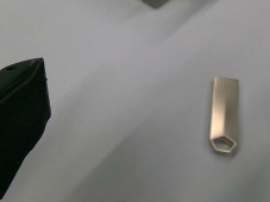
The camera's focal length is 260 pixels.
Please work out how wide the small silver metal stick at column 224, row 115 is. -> 1.3 centimeters.
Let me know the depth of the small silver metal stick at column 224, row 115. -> 12.0 centimeters.
